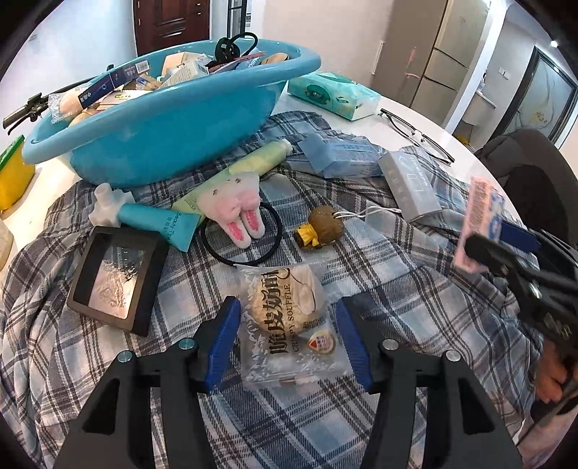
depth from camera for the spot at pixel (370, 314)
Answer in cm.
roughly 13.0 cm
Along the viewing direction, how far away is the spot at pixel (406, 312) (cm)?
roughly 13.1 cm
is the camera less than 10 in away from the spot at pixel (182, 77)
yes
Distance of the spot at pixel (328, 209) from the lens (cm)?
roughly 14.9 cm
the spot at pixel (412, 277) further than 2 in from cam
yes
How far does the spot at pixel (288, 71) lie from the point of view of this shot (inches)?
roughly 4.3 in
